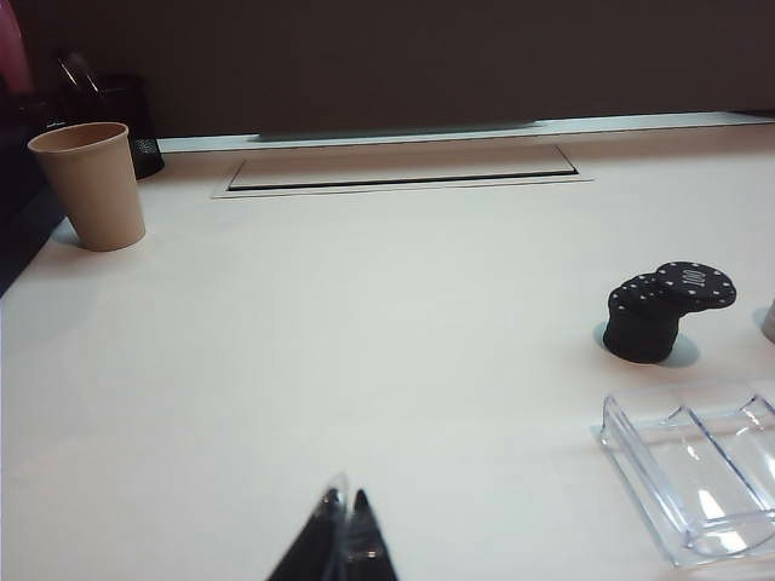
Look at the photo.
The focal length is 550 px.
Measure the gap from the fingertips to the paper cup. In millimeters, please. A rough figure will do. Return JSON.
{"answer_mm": 437}
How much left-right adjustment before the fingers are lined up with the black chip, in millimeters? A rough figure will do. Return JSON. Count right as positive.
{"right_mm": 169}
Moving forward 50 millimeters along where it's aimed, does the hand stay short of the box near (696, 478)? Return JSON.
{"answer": true}
